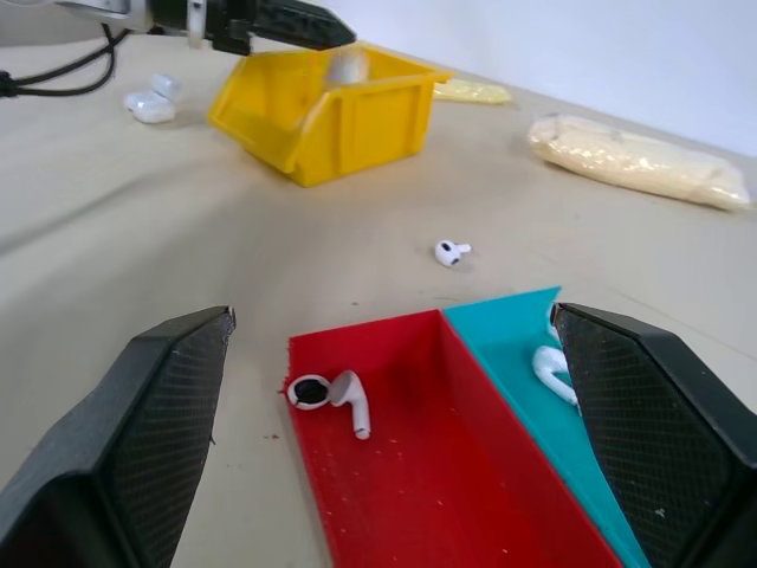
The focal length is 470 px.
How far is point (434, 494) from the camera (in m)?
0.193
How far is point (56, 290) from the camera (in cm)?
27.4
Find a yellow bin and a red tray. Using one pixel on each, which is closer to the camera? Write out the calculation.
Yellow bin: at (319, 135), depth: about 36.5 cm
Red tray: at (451, 485), depth: about 19.7 cm
Depths: 19.7 < 36.5
Closer to the camera: red tray
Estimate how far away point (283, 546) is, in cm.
17.7
